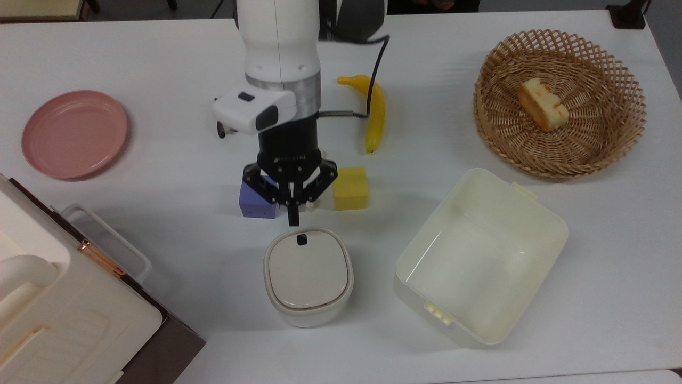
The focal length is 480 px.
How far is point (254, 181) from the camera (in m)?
0.624
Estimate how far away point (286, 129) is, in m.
0.554
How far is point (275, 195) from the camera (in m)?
0.646
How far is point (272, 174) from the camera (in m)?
0.620
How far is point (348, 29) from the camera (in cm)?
57.0
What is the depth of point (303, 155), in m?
0.583
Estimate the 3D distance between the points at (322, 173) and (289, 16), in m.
0.219
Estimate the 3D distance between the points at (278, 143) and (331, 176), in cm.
9.5
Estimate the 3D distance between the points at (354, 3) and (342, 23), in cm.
2.7
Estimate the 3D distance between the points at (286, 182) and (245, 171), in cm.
5.6
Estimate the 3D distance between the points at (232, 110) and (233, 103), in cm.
1.2
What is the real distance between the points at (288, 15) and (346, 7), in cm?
10.3
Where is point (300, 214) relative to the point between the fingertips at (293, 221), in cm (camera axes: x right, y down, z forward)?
1.1, -1.1, -1.6
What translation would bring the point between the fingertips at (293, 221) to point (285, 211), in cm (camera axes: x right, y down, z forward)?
-0.9, -1.5, -2.0
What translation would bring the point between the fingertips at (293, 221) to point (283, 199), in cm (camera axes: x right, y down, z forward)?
-1.0, -3.3, -4.1
